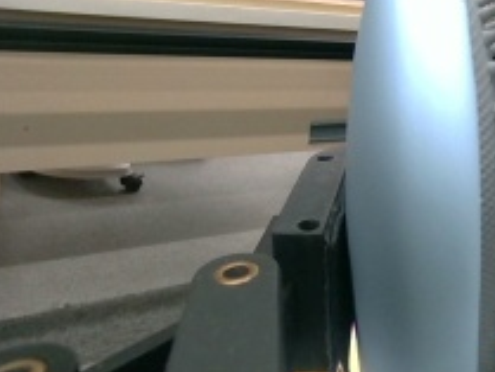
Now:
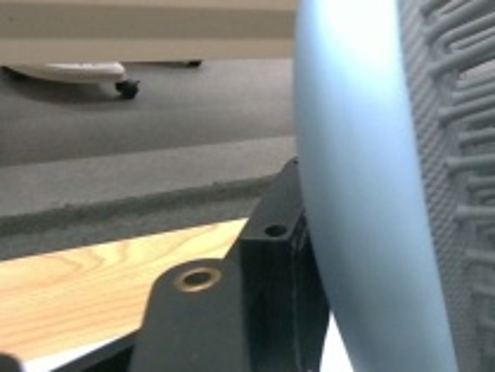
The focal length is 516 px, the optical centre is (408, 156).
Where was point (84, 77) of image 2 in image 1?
[90, 173]
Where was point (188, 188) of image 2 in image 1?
[188, 283]
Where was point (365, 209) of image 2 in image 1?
moved
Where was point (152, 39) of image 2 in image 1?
[158, 140]
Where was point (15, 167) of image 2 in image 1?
[18, 266]
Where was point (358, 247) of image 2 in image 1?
moved
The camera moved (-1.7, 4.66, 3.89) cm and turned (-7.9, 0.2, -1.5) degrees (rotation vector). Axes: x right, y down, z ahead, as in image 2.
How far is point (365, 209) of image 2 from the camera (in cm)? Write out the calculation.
In image 1: it moved, so can't triangulate
Depth by eye ≈ 6.2 cm
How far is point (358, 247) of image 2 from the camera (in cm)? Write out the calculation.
In image 1: it moved, so can't triangulate
Depth by eye ≈ 6.3 cm
